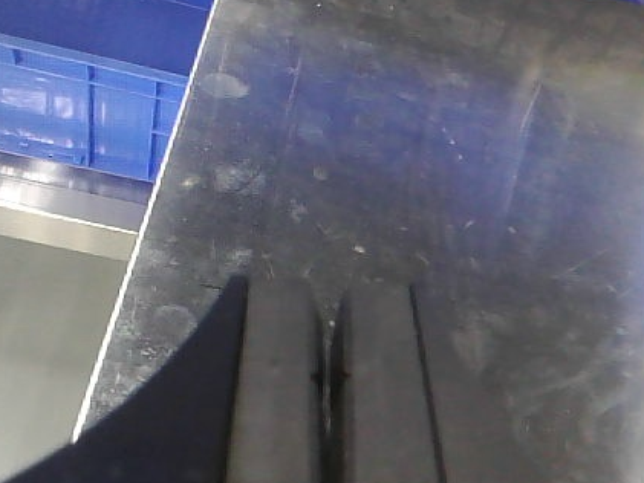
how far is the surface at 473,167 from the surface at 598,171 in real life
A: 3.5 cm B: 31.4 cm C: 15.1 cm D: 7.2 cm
D
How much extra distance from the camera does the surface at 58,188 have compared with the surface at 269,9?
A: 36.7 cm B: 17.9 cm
A
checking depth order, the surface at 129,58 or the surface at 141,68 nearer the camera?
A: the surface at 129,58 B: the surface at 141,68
B
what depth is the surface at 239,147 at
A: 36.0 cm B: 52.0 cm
A
